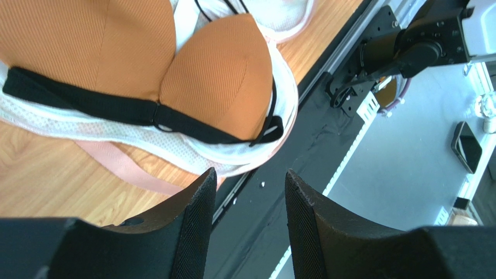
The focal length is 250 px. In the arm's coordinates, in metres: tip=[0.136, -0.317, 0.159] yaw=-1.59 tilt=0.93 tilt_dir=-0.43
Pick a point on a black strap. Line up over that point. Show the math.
Black strap: pixel (30, 86)
Where the gripper would land: (189, 153)
Gap right in the picture ≈ -0.129 m
Gap up in the picture ≈ 0.059 m
Picture right, in the arm's axes = (cos(yaw), sin(yaw)) = (cos(-1.59), sin(-1.59)) = (-0.019, -1.000)
Picture up, in the arm's axes = (-sin(yaw), cos(yaw)) = (1.000, -0.019)
Move = gap right × picture right + gap up × picture up = -0.129 × (-0.019, -1.000) + 0.059 × (1.000, -0.019) = (0.061, 0.128) m
New position = tip + move = (0.136, -0.317) + (0.061, 0.128) = (0.197, -0.189) m
Length of the move = √(0.061² + 0.128²) = 0.142 m
Lined up to begin with (within 0.02 m)? 0.142 ≥ 0.02, so no
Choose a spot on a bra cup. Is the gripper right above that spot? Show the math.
Bra cup: pixel (216, 87)
Where the gripper would land: (189, 153)
Gap right in the picture ≈ 0.018 m
Gap up in the picture ≈ 0.066 m
Picture right, in the arm's axes = (cos(yaw), sin(yaw)) = (cos(-1.59), sin(-1.59)) = (-0.019, -1.000)
Picture up, in the arm's axes = (-sin(yaw), cos(yaw)) = (1.000, -0.019)
Move = gap right × picture right + gap up × picture up = 0.018 × (-0.019, -1.000) + 0.066 × (1.000, -0.019) = (0.066, -0.019) m
New position = tip + move = (0.136, -0.317) + (0.066, -0.019) = (0.202, -0.336) m
Length of the move = √(0.066² + (-0.019)²) = 0.069 m
Lined up (within 0.02 m)? 0.069 ≥ 0.02, so no
